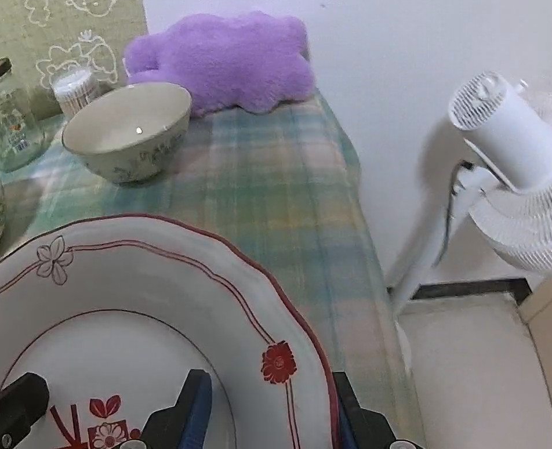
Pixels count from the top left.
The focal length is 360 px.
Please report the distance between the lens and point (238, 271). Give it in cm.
11.9 cm.
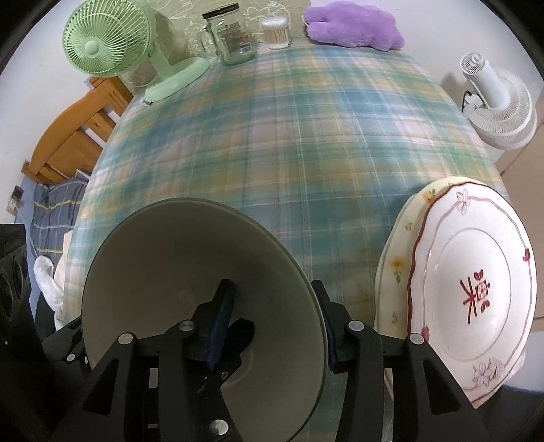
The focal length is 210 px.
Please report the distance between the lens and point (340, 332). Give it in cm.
7.6 cm.
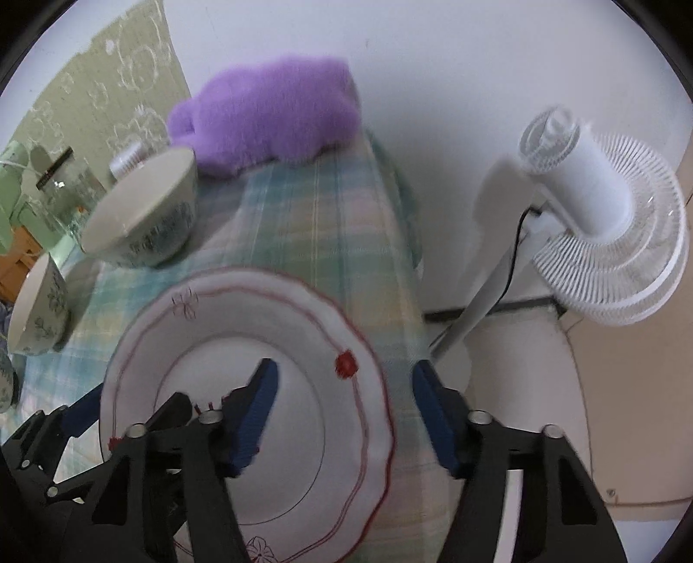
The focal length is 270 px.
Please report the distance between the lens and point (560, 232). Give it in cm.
25.5 cm.
